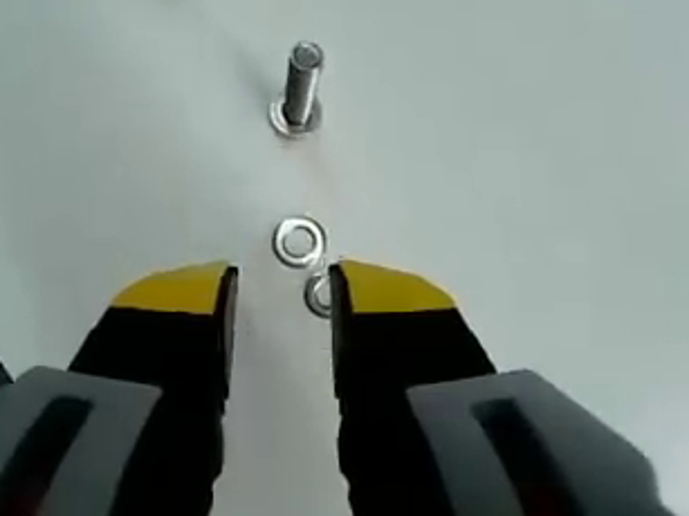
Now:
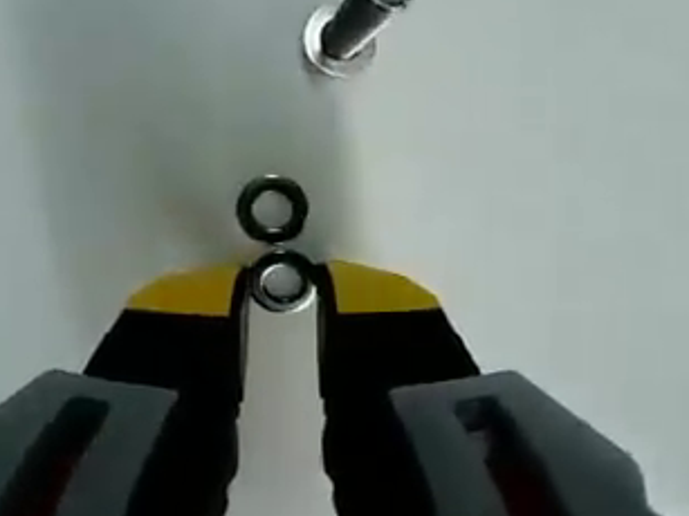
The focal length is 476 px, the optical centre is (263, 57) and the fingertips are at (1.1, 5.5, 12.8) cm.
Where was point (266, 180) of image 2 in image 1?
[290, 223]
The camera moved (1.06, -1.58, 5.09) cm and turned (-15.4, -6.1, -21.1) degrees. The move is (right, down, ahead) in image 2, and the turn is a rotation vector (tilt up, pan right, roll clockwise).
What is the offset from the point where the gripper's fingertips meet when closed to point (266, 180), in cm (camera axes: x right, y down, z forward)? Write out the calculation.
In image 1: (290, 223)
Lens distortion: small
Corrected for the turn = (290, 223) rotated by (15.4, 6.1, 21.1) degrees = (301, 100)
Shift in y = 100 − 180 = -80 px
Pixels from centre = 100 − 57 = 43 px
Depth = (focal length × move down − pixels from centre × move ahead) ÷ shift = (476 × (-1.58) − 43 × 5.09) ÷ (-80) = (-752.08 − 218.87) ÷ (-80) = -970.95 ÷ (-80) = 12.1 cm
Right of the camera = (x − centre x) × depth ÷ focal length = (266 − 263) × 12.1 ÷ 476 = 0.1 cm
Down from the camera = (y − centre y) × depth ÷ focal length = (180 − 57) × 12.1 ÷ 476 = 3.1 cm
From the fingertips = (right, down, depth) − fingertips = (0.1, 3.1, 12.1) − (1.1, 5.5, 12.8) = (-1.0, -2.4, -0.7) cm
If I closed now, would that point be between the fingertips? no
